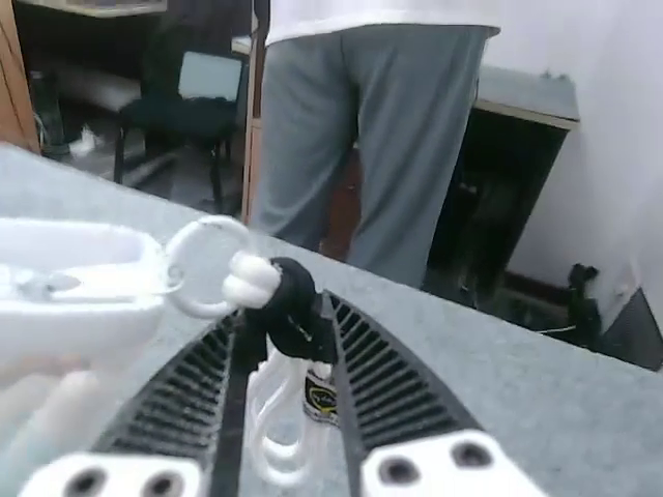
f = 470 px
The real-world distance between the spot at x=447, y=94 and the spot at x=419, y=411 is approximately 78.2 centimeters.
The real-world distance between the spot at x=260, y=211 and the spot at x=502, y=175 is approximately 87.4 centimeters.
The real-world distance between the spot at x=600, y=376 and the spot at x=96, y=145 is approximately 213.5 centimeters.
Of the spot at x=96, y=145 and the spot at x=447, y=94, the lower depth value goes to the spot at x=447, y=94.
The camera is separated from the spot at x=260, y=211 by 97.4 centimeters.
